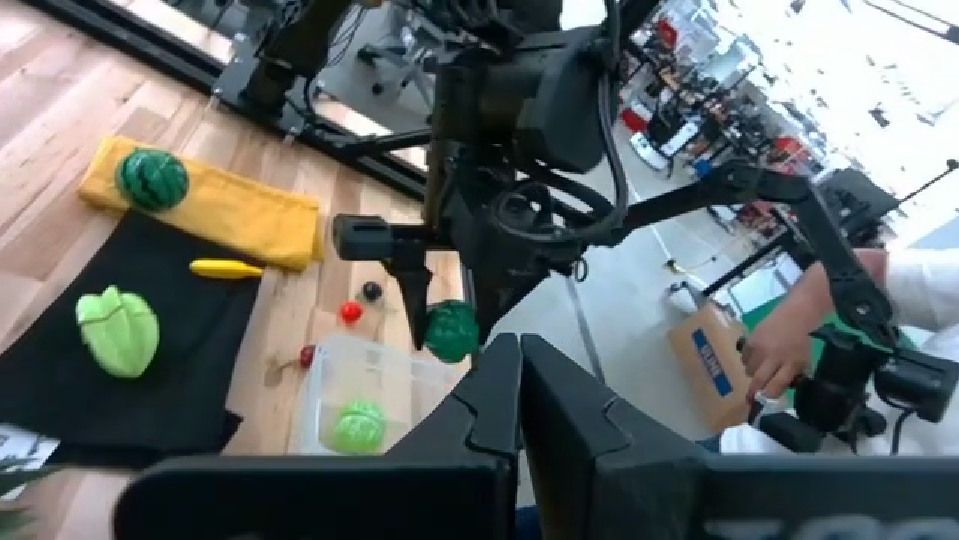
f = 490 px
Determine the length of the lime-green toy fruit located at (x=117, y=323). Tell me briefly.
7.1cm.

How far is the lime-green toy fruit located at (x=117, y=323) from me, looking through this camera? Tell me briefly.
Maybe 37.9cm.

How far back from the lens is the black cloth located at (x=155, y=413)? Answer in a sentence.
Its depth is about 37.8cm.

